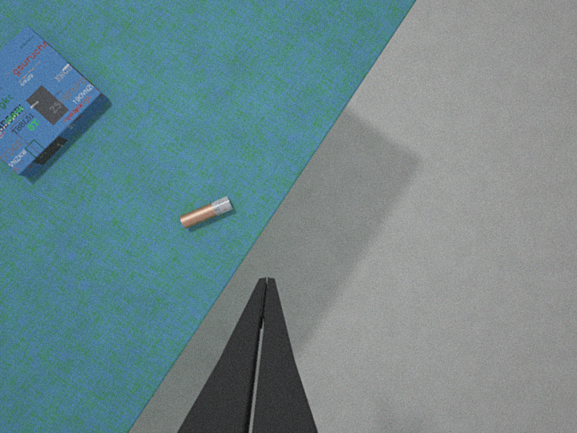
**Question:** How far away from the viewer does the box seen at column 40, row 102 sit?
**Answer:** About 15.2 in.

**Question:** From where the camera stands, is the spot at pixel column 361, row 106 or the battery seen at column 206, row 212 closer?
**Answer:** The battery seen at column 206, row 212.

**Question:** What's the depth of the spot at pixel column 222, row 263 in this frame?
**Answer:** About 16.4 in.

